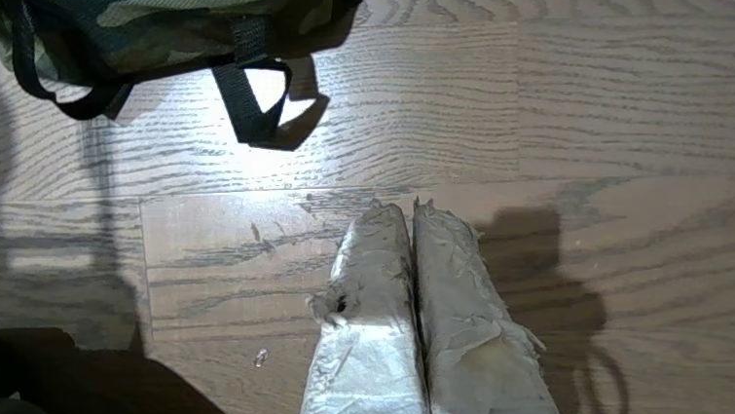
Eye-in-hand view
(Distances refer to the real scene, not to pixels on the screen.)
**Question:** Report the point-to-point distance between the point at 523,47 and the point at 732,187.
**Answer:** 212mm

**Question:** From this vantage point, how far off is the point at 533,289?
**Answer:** 537mm

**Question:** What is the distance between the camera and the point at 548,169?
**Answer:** 532mm

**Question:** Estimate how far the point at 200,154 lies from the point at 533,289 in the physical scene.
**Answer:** 307mm

